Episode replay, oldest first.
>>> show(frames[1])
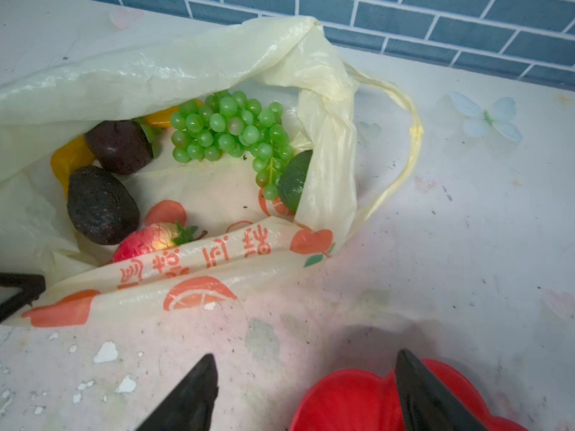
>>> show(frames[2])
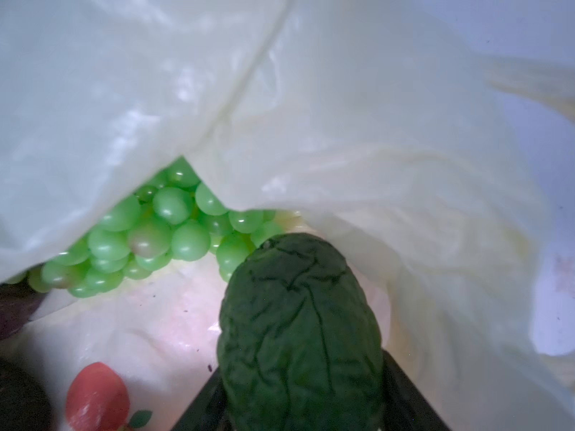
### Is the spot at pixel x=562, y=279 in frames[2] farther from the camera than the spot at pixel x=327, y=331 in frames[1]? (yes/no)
no

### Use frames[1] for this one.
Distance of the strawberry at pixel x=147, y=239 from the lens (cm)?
22.7 cm

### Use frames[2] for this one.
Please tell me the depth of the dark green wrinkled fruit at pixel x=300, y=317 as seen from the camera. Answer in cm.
6.9 cm

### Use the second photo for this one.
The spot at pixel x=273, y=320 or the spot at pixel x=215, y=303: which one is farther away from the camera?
the spot at pixel x=215, y=303

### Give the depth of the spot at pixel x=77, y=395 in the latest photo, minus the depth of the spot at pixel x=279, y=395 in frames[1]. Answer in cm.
-5.9 cm

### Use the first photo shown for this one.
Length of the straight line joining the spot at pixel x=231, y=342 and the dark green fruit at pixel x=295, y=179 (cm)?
16.5 cm

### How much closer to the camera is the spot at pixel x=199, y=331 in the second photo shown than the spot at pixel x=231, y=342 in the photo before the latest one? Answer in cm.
7.9 cm

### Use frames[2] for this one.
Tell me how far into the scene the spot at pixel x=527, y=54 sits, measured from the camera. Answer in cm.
16.0 cm

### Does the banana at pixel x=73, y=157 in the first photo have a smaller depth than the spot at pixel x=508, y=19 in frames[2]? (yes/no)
no

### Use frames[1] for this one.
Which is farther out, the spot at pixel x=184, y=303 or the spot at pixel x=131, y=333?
the spot at pixel x=131, y=333

